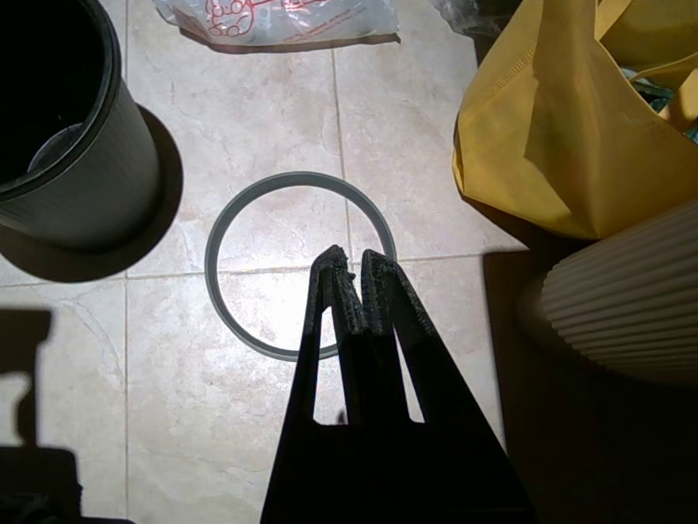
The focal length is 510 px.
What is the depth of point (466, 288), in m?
0.689
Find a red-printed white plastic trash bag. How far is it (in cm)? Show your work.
Position in the image: (227, 20)
Edges: (168, 21), (396, 21)
Size in pixels = 396 − 168 = 228 px
True size ≈ 33.2 cm
Distance from the camera = focal length × true size ÷ size in pixels = 510 × 33.2 ÷ 228 = 74.3 cm
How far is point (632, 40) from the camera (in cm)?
50.2
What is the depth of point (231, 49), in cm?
74.6
